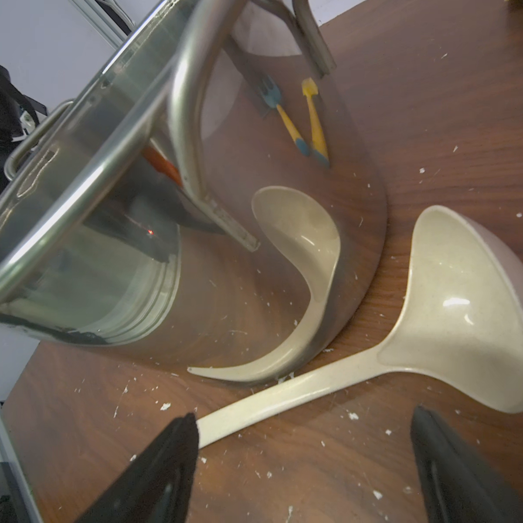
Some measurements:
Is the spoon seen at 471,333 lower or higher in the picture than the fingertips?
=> Higher
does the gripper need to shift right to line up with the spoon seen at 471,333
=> Yep
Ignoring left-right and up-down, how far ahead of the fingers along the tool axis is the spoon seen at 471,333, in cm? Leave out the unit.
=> 4.9
